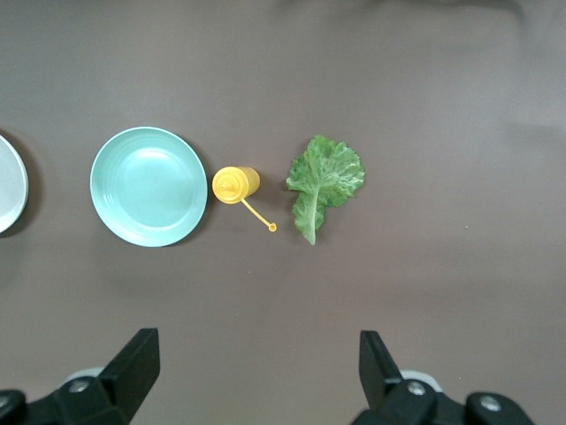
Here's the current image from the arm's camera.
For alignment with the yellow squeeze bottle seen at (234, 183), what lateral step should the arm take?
Left 50 millimetres
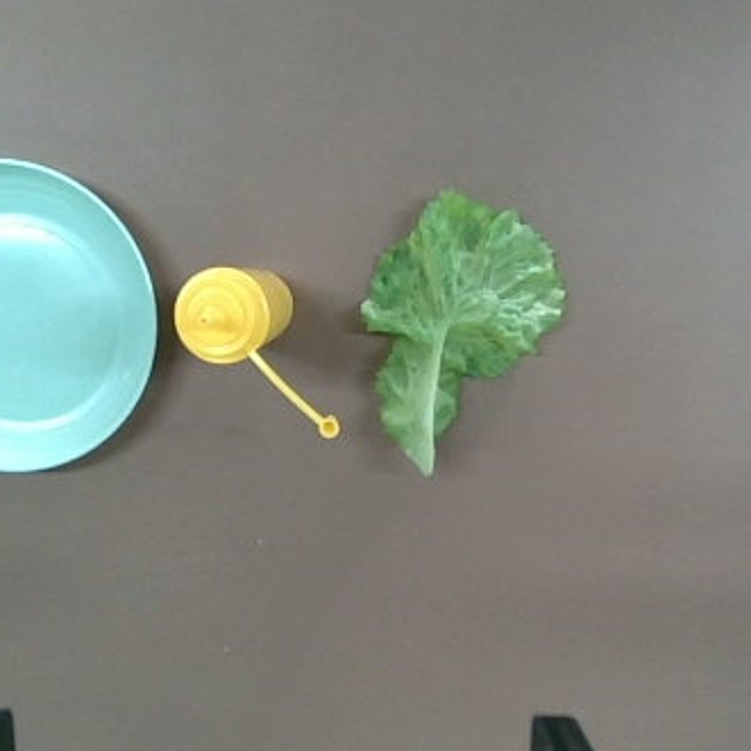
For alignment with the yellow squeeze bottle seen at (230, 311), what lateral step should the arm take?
Left 39 millimetres
